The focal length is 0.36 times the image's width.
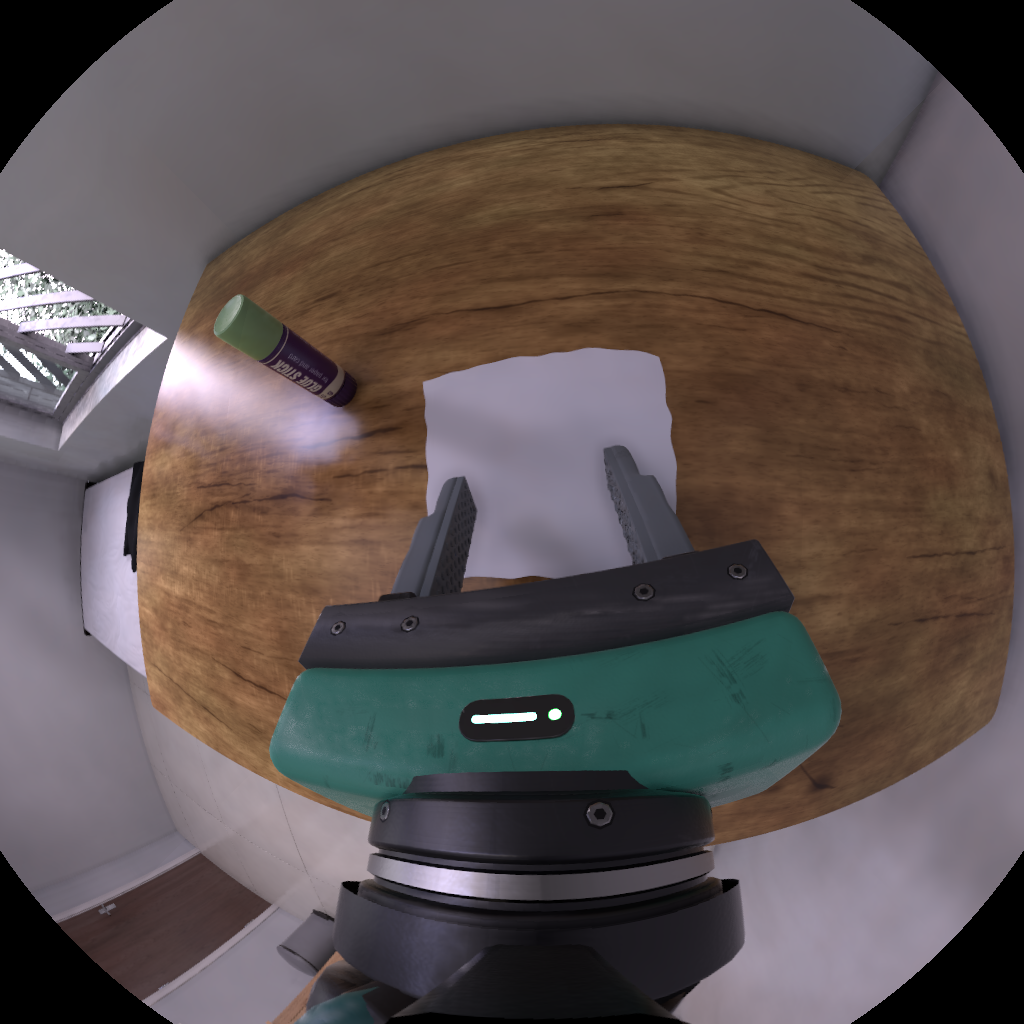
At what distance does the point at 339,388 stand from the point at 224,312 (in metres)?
0.089

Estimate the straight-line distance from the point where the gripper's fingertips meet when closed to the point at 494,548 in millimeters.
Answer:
45

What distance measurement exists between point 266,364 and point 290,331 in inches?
0.84

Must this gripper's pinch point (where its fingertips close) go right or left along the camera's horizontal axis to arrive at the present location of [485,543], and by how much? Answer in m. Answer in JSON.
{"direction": "left", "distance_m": 0.025}

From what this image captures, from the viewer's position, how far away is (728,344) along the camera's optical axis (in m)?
0.174

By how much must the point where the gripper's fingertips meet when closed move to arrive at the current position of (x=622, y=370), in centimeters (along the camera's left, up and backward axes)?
(-4.8, 6.2, -2.0)

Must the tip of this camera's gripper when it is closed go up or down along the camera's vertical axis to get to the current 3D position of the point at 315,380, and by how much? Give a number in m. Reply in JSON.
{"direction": "up", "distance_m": 0.061}

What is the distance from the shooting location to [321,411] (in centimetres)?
22.2

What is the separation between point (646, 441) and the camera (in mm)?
178

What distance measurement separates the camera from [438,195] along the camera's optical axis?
0.234 m

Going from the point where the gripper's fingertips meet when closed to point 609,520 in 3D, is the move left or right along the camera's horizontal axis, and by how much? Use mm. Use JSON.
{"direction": "right", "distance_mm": 37}

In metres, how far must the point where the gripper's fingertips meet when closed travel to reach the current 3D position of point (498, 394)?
0.063

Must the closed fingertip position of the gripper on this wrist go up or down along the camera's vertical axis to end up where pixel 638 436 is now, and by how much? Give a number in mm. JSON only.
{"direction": "up", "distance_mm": 25}

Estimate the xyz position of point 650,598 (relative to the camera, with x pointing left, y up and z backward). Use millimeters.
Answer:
(-27, -17, -67)

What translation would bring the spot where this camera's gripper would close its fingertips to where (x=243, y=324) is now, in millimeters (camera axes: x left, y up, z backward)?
(133, 71, 42)

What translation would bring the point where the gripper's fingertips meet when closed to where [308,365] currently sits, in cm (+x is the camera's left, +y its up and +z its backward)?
(12.3, 6.6, -0.7)

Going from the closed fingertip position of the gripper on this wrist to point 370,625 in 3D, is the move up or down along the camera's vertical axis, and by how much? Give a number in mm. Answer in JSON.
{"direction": "down", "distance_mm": 41}

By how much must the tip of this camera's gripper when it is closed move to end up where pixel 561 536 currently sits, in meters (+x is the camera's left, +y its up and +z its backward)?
(-0.013, -0.026, -0.017)

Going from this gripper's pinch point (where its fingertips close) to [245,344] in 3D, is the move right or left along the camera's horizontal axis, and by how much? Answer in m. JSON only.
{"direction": "left", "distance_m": 0.138}

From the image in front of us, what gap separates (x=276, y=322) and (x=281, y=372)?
30 millimetres
